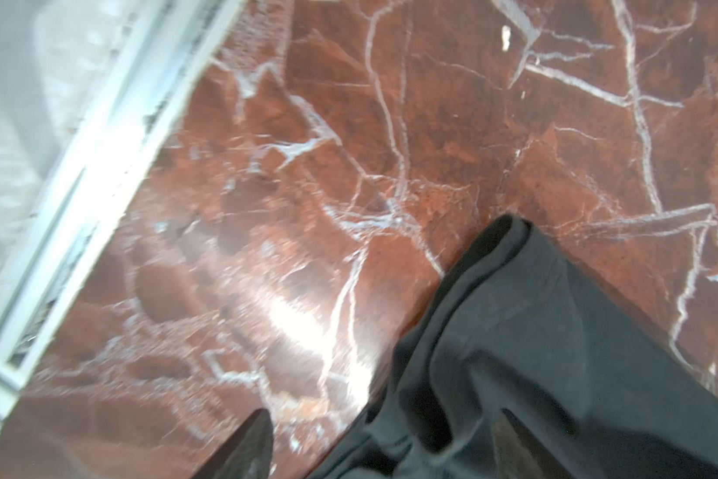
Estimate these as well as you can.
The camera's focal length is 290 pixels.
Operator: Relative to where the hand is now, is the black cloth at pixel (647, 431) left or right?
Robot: Right.
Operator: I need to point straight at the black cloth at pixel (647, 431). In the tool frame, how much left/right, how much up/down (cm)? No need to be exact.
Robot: 14 centimetres right, then 6 centimetres down.
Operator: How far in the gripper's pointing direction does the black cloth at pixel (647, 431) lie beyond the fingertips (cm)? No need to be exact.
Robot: About 4 centimetres.
